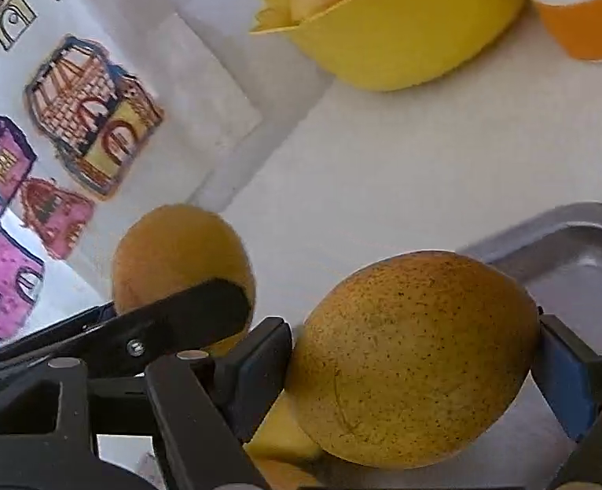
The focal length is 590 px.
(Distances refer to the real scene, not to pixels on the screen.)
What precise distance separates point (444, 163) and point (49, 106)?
10.47 inches

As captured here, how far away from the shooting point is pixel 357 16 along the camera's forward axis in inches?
11.72

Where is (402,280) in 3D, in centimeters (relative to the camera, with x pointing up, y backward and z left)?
(-0.7, -11.5, -2.0)

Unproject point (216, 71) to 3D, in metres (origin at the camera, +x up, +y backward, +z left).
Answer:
(0.125, -0.416, 0.065)

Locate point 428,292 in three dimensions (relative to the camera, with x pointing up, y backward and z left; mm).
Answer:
(-9, -112, -25)

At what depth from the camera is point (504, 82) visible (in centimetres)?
30.0

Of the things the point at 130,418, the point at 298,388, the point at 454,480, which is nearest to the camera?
the point at 130,418

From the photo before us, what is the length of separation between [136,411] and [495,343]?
68 millimetres

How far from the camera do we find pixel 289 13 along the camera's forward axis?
1.113 ft

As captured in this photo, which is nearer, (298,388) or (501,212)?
(298,388)

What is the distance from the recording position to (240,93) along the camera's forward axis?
0.43 m

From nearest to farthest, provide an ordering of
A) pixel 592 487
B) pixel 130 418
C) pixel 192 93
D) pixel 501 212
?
pixel 592 487 → pixel 130 418 → pixel 501 212 → pixel 192 93

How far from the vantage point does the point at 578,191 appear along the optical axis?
0.708 feet

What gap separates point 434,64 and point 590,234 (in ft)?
0.59

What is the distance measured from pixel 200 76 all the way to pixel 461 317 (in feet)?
1.14

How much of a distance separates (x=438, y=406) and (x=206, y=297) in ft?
0.26

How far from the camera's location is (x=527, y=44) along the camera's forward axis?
12.06 inches

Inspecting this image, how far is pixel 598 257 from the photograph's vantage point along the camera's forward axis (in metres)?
0.18

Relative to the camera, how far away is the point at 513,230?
20.6 cm

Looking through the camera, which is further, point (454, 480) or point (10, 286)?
point (10, 286)

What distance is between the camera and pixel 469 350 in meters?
0.11

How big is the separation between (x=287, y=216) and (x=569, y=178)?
19.4 cm

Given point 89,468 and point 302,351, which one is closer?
point 89,468
